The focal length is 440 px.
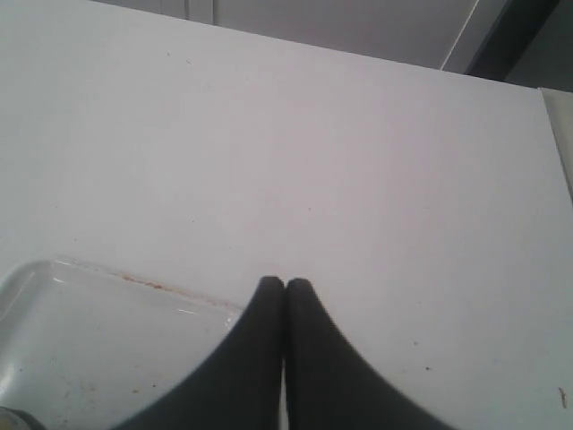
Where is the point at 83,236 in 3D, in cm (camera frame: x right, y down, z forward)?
(-16.5, 3.3, 36.4)

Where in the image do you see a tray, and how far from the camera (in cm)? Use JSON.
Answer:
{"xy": [81, 332], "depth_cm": 32.0}

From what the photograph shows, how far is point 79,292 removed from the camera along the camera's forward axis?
33.6cm

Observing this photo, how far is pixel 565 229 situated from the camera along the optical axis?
1.360 ft

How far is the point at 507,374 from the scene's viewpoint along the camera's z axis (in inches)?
13.11

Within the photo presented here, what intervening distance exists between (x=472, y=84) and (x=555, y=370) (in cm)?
32.2

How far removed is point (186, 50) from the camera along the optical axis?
50.9 cm

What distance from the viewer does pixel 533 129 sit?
0.49 meters

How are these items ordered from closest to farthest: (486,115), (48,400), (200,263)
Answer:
(48,400)
(200,263)
(486,115)

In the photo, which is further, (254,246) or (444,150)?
(444,150)

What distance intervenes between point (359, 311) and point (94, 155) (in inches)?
10.84

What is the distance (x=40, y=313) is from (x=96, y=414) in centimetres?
8.6

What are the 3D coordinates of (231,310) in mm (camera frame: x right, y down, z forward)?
(-41, 87, 336)

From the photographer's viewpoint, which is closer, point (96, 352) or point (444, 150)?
point (96, 352)

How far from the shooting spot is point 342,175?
0.43 m

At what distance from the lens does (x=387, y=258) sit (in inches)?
14.93

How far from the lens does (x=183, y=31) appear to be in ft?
1.73

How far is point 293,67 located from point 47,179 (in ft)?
0.93
